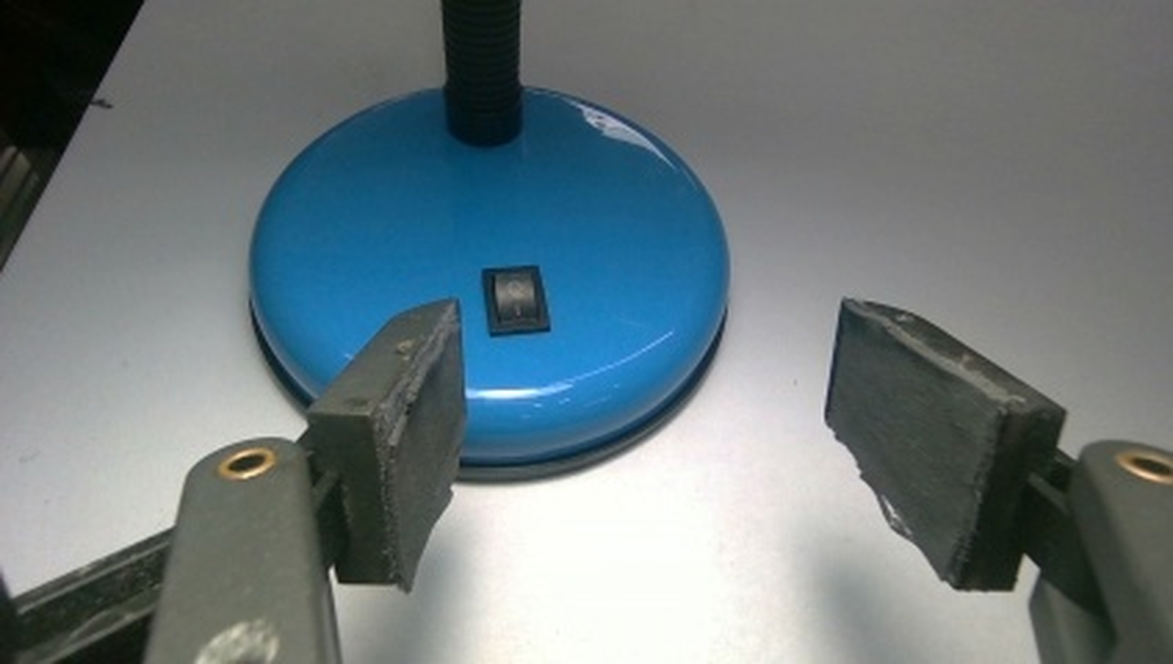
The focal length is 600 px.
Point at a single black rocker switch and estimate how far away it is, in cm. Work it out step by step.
Location: (513, 300)
Endpoints: (489, 303), (544, 298)
Apparent size = √((544 - 489)² + (303 - 298)²) = 55 px
Physical size ≈ 1.4 cm
Depth = focal length · physical size / apparent size = 600 · 1.4 / 55 = 15.3 cm
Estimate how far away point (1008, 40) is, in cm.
33.0
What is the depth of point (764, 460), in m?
0.160
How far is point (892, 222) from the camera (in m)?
0.226
